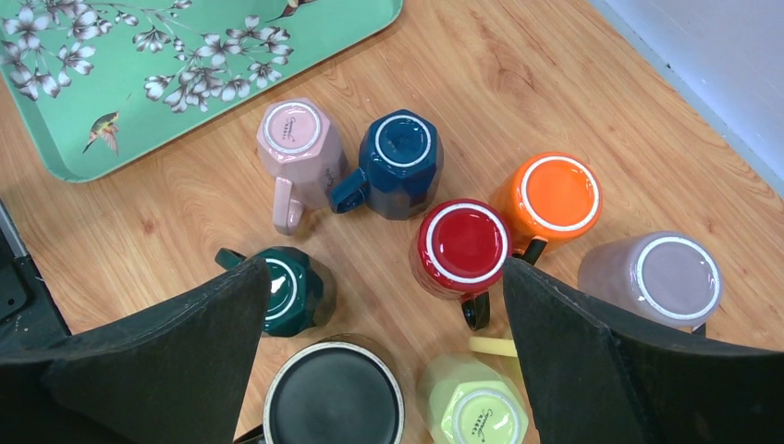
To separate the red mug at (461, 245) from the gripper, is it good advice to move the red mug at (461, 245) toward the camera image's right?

yes

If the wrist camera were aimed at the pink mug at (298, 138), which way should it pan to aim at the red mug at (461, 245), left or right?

right

